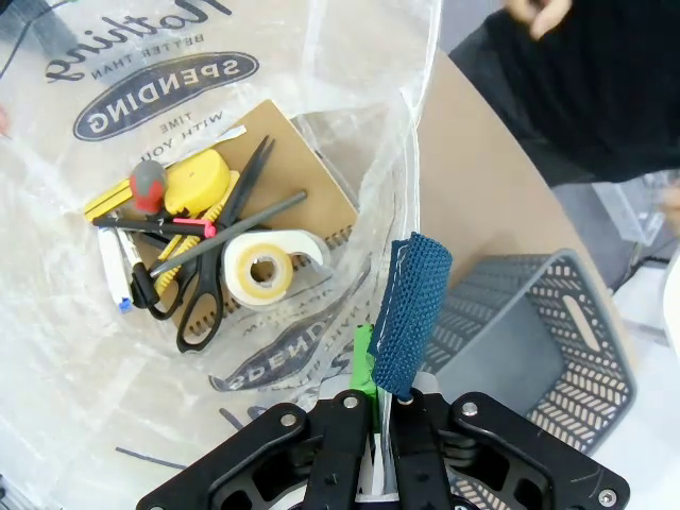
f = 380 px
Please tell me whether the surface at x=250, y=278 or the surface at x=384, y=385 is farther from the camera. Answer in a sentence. The farther one is the surface at x=250, y=278.
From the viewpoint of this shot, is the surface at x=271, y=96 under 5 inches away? Nope.
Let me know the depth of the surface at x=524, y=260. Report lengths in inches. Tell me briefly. Roughly 12.5 inches.
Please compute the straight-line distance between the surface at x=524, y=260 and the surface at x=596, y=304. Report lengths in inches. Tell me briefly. Roughly 3.3 inches.
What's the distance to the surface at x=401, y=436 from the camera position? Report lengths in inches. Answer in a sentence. The depth is 3.5 inches.
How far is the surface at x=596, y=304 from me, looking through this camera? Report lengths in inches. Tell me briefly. Looks like 11.8 inches.
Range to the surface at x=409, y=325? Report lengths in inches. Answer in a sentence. It's about 3.6 inches away.
